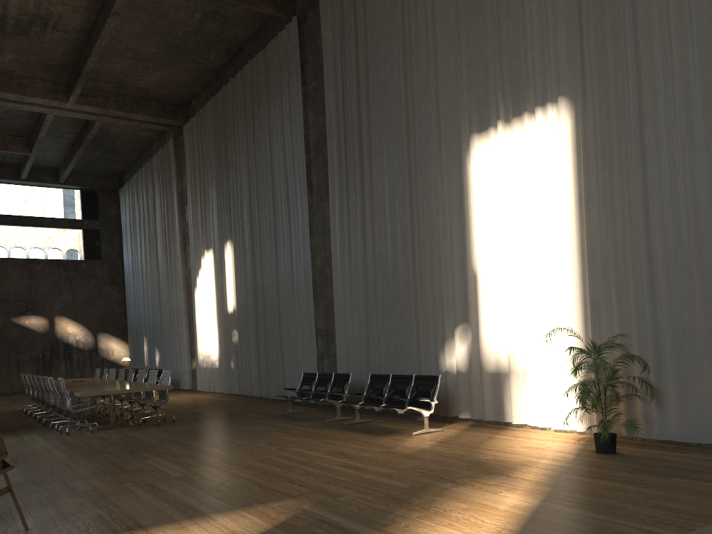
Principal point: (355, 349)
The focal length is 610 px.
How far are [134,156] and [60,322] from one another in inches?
308

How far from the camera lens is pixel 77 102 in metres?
18.0

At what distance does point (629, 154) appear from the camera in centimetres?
721

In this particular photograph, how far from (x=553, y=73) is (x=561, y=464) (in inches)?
204

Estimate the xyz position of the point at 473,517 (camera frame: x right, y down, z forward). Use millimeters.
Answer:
(897, 1286, 4678)

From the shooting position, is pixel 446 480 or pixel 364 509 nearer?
pixel 364 509

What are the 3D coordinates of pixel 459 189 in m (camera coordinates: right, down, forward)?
(1.63, -2.52, 9.60)

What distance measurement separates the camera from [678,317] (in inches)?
270

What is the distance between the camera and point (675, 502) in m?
4.80

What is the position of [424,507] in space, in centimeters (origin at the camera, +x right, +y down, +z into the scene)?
(56, 130, 502)

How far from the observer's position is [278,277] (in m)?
14.8

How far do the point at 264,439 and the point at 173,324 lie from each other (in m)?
13.7

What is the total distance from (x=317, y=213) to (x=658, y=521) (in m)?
10.5

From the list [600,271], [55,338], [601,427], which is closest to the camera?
[601,427]

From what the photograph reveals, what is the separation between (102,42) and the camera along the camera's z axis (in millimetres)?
14500

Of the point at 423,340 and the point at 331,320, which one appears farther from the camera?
the point at 331,320

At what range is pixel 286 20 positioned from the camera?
14.2 metres

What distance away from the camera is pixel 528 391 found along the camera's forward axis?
8660mm

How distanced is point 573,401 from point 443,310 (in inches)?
108

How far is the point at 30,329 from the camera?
1010 inches

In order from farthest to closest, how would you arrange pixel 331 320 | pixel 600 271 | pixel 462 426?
pixel 331 320 > pixel 462 426 > pixel 600 271

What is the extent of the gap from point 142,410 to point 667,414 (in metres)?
9.84

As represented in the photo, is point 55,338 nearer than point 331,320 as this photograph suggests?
No
